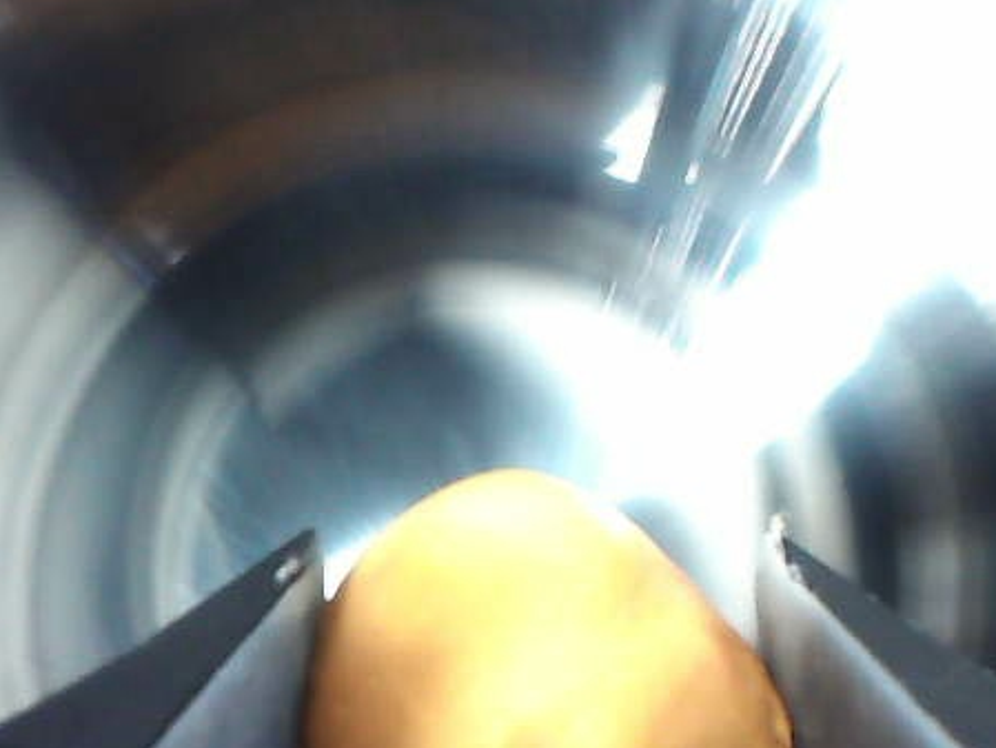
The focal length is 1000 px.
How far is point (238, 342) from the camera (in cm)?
22.1
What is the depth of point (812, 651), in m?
0.12
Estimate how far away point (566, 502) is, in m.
0.12
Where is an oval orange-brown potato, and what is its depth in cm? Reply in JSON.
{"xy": [520, 669], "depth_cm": 9.9}
